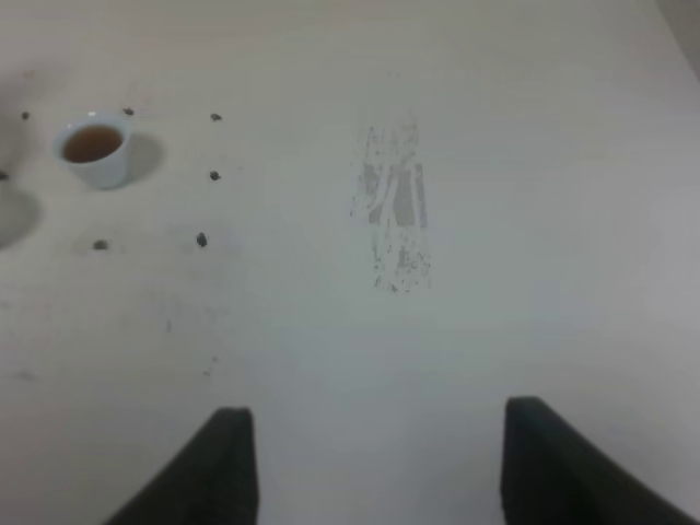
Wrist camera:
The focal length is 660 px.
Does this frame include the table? yes
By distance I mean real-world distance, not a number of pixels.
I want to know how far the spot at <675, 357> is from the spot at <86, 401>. 35.6 cm
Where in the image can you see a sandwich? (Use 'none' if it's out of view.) none
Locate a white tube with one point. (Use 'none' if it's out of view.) none
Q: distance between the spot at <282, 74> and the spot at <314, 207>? 16.3 cm
